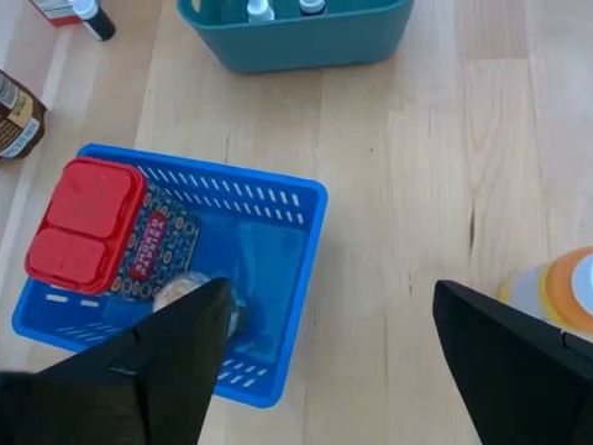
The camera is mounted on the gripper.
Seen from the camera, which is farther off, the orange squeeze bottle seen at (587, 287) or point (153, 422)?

the orange squeeze bottle seen at (587, 287)

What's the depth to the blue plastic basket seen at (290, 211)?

about 24.1 centimeters

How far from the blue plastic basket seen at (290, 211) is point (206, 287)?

about 14.6 centimeters

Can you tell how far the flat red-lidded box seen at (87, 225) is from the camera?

about 19.1 centimeters

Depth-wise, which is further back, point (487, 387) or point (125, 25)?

point (125, 25)

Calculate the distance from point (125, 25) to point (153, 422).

about 36.1 centimeters

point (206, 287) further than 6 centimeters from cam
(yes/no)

yes

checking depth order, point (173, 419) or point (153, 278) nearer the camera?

point (173, 419)

